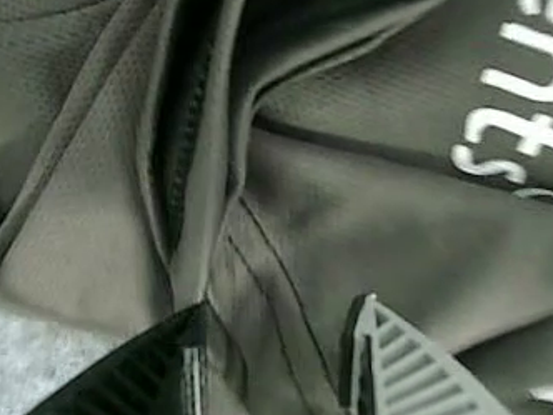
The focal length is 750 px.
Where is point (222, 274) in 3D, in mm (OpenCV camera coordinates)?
(-11, 14, 155)

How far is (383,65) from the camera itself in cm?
13.7

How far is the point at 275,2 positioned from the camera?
0.13 metres

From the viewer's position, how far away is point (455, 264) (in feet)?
0.46

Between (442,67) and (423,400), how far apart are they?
0.06 meters

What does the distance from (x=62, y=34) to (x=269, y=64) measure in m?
0.04

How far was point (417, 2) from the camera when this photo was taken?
12.7 cm

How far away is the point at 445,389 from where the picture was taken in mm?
103

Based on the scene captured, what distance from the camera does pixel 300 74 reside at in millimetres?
137

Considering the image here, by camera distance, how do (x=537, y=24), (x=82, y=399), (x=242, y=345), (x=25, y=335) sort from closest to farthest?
(x=82, y=399) < (x=537, y=24) < (x=242, y=345) < (x=25, y=335)

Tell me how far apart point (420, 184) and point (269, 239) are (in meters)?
0.03

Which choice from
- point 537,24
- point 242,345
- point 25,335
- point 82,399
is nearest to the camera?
point 82,399

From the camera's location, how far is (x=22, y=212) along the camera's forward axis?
0.485 ft

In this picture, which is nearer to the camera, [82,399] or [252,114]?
[82,399]

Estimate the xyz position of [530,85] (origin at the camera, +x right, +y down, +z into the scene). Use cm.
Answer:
(4.5, -2.2, 13.7)

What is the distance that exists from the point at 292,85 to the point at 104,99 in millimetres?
35

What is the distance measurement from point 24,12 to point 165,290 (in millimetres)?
60

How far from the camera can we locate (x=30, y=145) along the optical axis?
14.8 cm

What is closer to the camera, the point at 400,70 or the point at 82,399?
the point at 82,399

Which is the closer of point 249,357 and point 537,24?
point 537,24

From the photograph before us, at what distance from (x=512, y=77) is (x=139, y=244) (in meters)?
0.08

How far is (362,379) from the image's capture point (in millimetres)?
110

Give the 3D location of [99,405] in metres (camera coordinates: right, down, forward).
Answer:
(-0.024, 0.027, 0.100)
